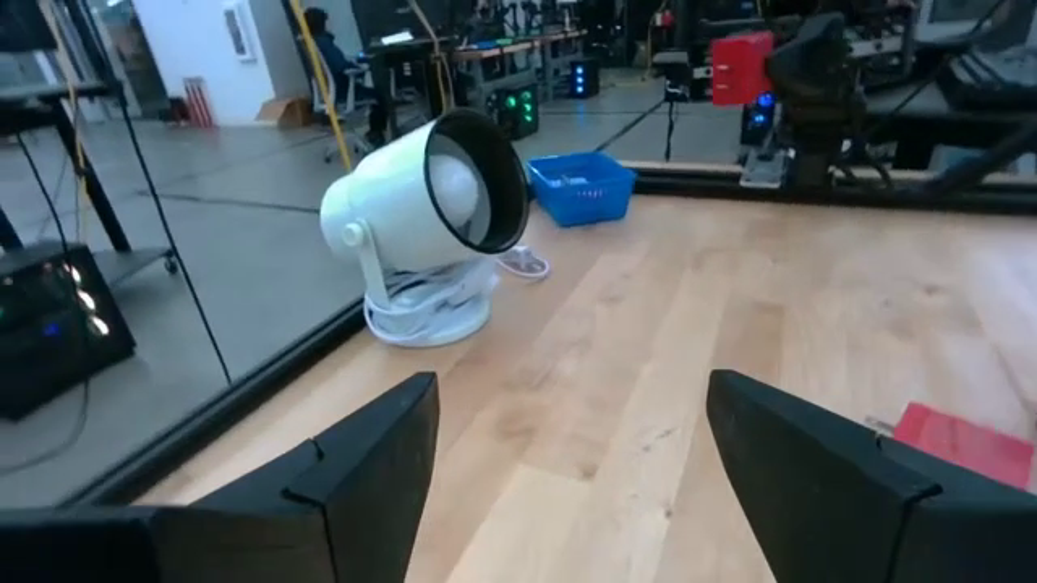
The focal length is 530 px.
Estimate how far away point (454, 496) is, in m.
0.306
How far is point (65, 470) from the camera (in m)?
1.524
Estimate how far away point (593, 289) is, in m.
0.520
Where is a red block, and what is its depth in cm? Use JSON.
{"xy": [739, 54], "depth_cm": 39.6}
